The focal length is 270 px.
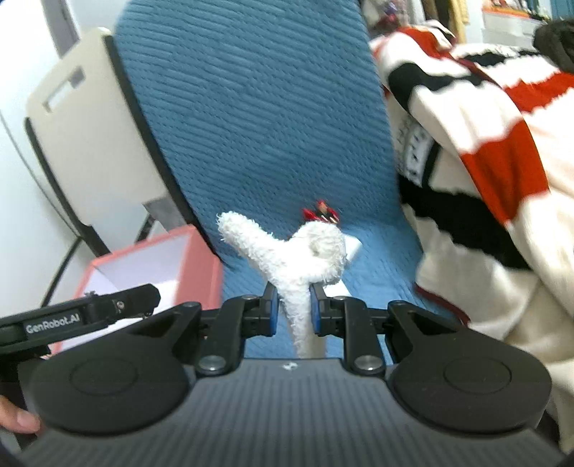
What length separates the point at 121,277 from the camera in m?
0.487

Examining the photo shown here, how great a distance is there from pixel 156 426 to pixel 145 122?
15.77 inches

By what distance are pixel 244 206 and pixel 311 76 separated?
0.724 feet

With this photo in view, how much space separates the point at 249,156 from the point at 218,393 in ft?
1.170

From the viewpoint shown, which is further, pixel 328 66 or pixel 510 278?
pixel 328 66

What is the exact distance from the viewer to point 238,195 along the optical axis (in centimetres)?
41.0

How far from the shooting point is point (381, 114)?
34.5cm

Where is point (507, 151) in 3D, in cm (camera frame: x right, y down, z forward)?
(21.2, -7.3, 19.1)

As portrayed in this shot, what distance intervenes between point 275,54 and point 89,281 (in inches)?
22.36

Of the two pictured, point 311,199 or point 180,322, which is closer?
point 180,322

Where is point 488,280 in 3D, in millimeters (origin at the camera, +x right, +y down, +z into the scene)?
(233, 63, 248)

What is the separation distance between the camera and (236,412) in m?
0.042

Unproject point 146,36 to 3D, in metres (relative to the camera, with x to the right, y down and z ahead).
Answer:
(-0.190, -0.251, 0.250)

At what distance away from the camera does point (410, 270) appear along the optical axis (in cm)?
42.3

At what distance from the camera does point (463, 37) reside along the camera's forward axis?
101.2 cm

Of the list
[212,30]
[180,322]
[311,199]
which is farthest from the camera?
[311,199]

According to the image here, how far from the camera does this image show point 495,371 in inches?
1.69

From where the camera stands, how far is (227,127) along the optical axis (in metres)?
0.346

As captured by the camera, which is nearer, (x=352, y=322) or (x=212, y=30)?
(x=352, y=322)

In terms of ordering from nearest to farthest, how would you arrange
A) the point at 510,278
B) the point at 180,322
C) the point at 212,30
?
the point at 180,322 → the point at 510,278 → the point at 212,30

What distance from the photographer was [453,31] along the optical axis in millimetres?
1003

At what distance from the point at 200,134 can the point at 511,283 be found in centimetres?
43.6

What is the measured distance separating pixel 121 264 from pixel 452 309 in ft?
1.958
